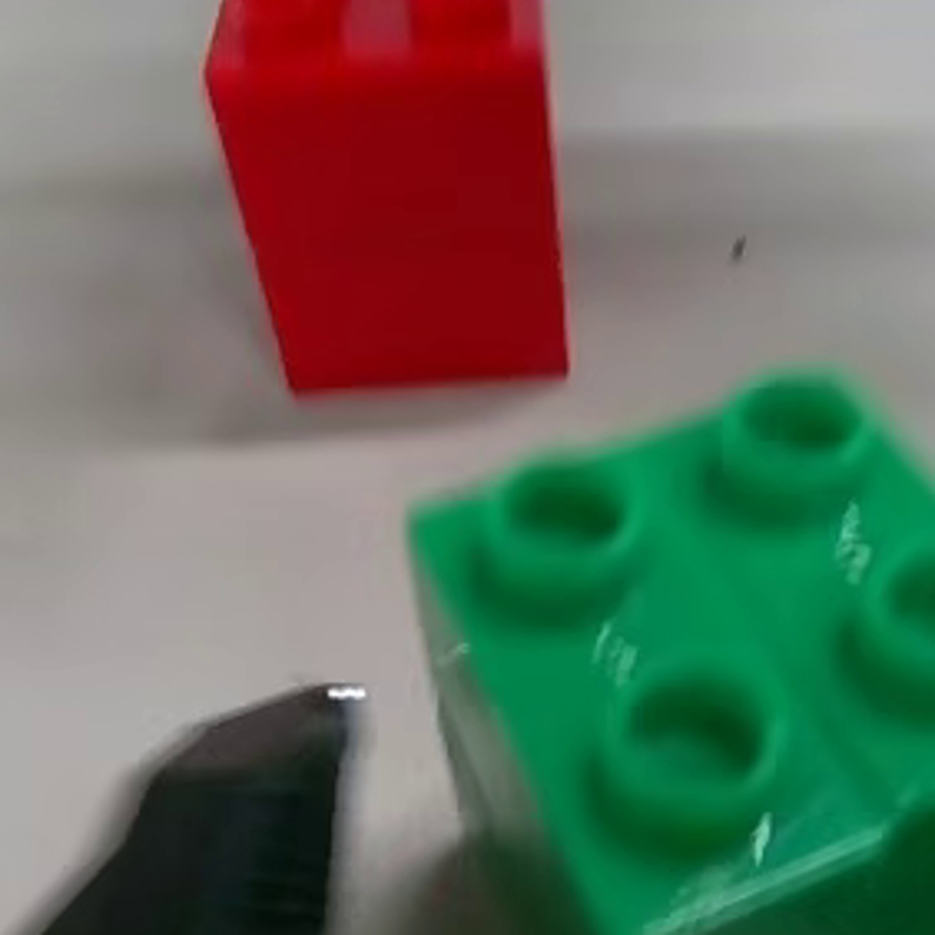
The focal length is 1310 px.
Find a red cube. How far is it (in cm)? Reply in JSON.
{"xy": [392, 140], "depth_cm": 12.1}
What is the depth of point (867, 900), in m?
0.076
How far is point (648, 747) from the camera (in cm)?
7.7
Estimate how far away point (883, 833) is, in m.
0.072
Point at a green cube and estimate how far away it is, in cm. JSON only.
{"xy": [784, 741], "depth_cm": 7.2}
